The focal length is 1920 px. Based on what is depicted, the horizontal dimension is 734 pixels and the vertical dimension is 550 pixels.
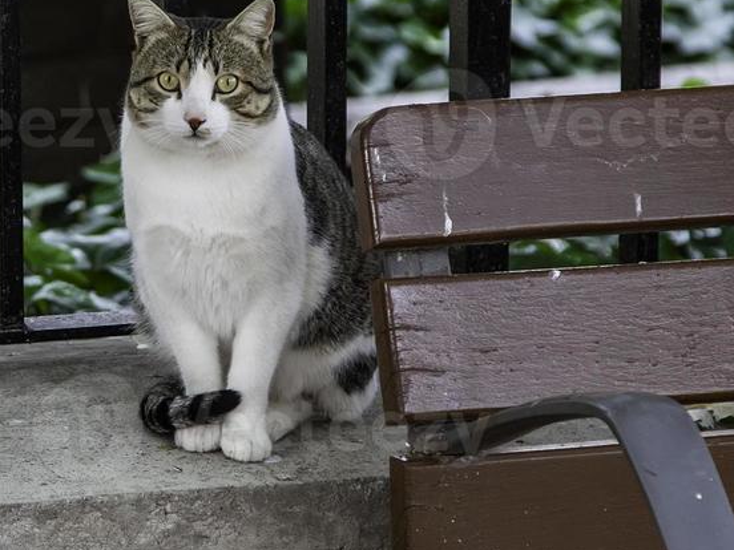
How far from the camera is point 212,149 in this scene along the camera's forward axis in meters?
2.10

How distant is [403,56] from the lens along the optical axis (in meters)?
6.08

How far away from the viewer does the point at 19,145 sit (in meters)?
2.11

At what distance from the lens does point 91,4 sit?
4803 millimetres

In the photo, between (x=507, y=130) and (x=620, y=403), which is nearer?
(x=620, y=403)

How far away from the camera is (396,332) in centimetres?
176

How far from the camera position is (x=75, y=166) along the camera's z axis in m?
4.95

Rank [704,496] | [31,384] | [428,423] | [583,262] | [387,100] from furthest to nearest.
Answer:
[387,100], [583,262], [31,384], [428,423], [704,496]

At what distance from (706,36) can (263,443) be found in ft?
15.1

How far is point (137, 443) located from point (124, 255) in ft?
3.56

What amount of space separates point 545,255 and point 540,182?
3.68ft

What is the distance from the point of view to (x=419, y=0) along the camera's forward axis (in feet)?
21.6

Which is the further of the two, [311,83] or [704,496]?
[311,83]

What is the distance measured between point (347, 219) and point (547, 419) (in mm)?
726

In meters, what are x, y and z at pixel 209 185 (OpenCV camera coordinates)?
(-0.17, -0.10, 2.07)

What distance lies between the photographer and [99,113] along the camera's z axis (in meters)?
4.89

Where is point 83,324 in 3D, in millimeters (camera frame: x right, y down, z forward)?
(-344, 61, 2325)

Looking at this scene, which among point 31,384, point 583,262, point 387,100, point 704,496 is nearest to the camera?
point 704,496

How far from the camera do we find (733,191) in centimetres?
191

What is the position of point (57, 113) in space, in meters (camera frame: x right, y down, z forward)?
(-0.79, -0.41, 4.85)

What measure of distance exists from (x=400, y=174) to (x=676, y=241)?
4.08 feet

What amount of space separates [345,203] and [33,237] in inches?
39.4

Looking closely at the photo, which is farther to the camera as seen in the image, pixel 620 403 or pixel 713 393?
pixel 713 393
